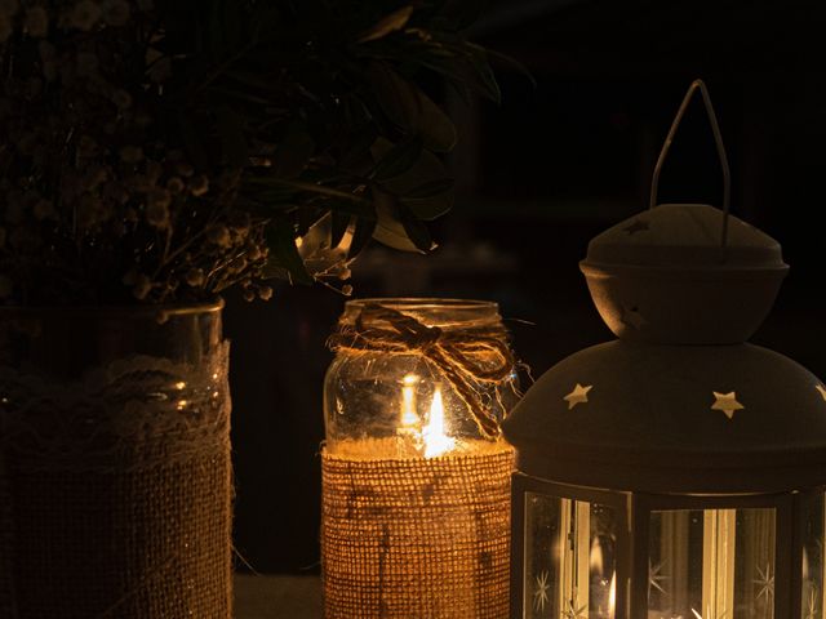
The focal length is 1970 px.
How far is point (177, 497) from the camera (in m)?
0.826
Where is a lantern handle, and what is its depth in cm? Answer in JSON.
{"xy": [716, 141], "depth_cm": 82.9}
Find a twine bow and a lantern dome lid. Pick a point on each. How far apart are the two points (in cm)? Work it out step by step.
Twine bow: at (439, 350), depth ≈ 91.1 cm
Lantern dome lid: at (684, 276), depth ≈ 80.2 cm
Difference in the image plane ≈ 10.3 cm
Depth difference = 91.1 - 80.2 = 10.9 cm
Straight-line distance = sqrt(difference in the image plane^2 + depth difference^2) = sqrt(10.3^2 + 10.9^2) = 15.0 cm
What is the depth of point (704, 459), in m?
0.777
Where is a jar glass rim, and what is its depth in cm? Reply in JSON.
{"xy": [431, 310], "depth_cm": 92.1}
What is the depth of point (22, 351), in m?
0.798
